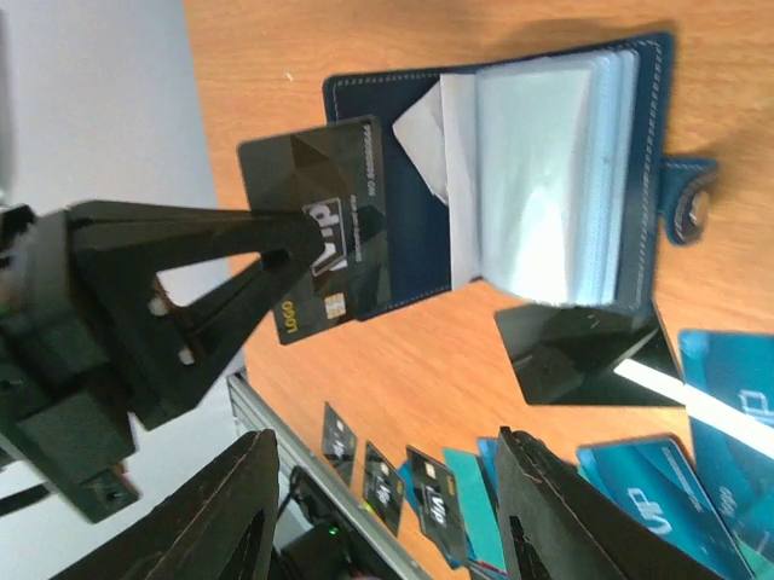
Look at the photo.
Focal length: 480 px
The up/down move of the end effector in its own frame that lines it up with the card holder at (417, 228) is 5 mm up.
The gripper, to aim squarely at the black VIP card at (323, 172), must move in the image up.
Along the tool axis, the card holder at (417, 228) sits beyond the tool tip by 125 mm.
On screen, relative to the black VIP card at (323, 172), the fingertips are lower.
